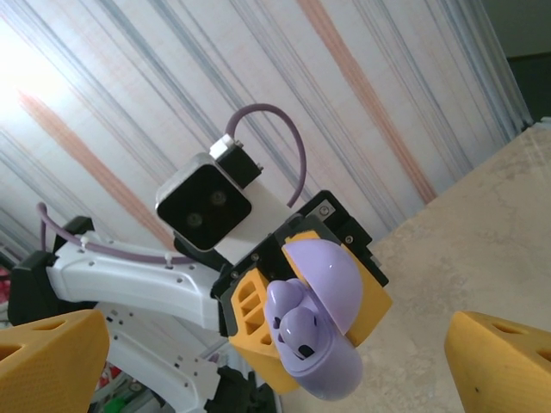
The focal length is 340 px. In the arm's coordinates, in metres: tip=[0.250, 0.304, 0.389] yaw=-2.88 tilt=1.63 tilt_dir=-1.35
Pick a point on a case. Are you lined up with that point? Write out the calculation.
Case: pixel (327, 366)
Where the gripper would land, going straight down: (317, 371)
Offset right in the picture: about 0.003 m
Offset up in the picture: about 0.002 m
Picture right, in the arm's axes = (cos(yaw), sin(yaw)) = (cos(-2.88), sin(-2.88)) = (-0.966, -0.259)
Picture up, in the arm's axes = (-sin(yaw), cos(yaw)) = (0.259, -0.966)
Move = offset right * picture right + offset up * picture up = 0.003 * (-0.966, -0.259) + 0.002 * (0.259, -0.966) = (-0.002, -0.003) m
New position = tip + move = (0.250, 0.304) + (-0.002, -0.003) = (0.248, 0.301) m
Length of the move = sqrt((-0.002)^2 + (-0.003)^2) = 0.004 m
Lined up (within 0.02 m)? 0.004 < 0.02, so yes
